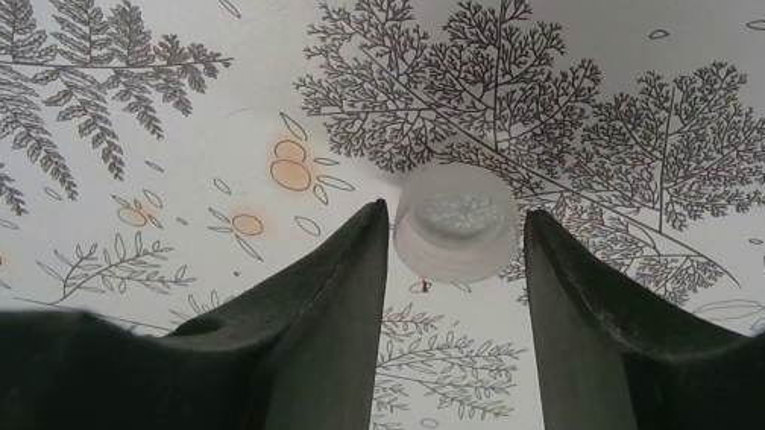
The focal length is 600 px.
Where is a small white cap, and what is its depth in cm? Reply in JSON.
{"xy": [454, 234], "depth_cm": 15.4}
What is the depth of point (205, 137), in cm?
15.4
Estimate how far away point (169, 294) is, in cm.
18.9
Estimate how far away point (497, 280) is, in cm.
17.7
